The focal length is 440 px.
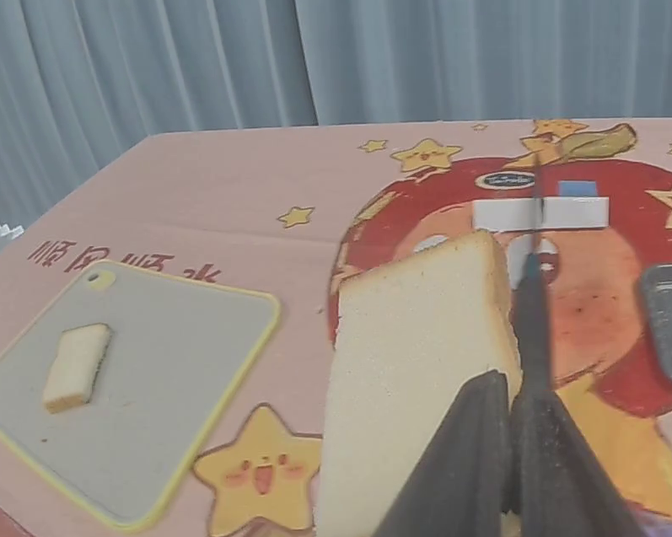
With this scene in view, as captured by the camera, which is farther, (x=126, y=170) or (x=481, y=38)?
(x=481, y=38)

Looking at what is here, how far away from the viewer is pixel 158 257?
18.46 inches

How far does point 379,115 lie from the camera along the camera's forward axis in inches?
44.42

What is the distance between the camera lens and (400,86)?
1.053 meters

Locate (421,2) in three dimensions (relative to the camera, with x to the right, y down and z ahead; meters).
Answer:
(0.167, -0.632, 0.920)

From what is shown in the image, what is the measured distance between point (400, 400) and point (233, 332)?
0.268m

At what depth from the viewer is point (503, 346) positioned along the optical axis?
97mm

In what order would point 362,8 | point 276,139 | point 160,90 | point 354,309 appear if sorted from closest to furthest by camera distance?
point 354,309 → point 276,139 → point 362,8 → point 160,90

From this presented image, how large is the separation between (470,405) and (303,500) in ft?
0.645

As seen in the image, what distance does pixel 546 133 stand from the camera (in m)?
0.476

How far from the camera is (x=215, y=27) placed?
1127mm

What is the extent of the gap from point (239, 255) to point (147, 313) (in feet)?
0.315

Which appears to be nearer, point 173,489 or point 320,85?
point 173,489

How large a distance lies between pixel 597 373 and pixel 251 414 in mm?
218

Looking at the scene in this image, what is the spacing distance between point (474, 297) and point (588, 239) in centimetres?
27.5

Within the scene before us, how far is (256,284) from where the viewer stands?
0.397 metres

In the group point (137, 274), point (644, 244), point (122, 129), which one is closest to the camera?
point (644, 244)

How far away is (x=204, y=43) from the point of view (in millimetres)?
1217

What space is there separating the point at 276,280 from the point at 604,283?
10.51 inches

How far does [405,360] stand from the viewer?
0.360 feet

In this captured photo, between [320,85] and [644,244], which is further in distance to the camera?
[320,85]

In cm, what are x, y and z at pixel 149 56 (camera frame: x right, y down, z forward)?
(-64.5, -63.3, 135.7)

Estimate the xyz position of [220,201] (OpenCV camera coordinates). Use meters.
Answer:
(-0.136, -0.072, 0.531)
